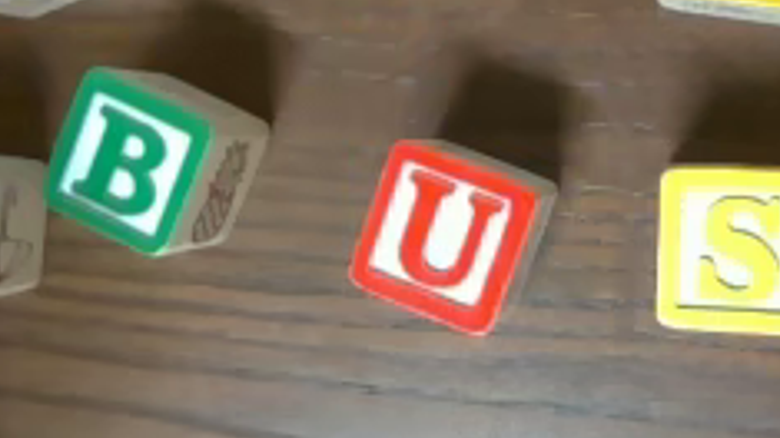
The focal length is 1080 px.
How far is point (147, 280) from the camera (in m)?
0.248
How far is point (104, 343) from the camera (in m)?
0.251
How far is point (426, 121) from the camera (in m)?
0.236
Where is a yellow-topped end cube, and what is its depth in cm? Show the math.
Location: (741, 217)
Edge pixels: (738, 334), (745, 168)
Size in the image = sqrt((745 - 738)^2 + (334 - 168)^2) = 166 px
Actual size: about 3.1 cm
Distance = focal length * actual size / size in the image = 1080 * 3.1 / 166 = 20.2 cm
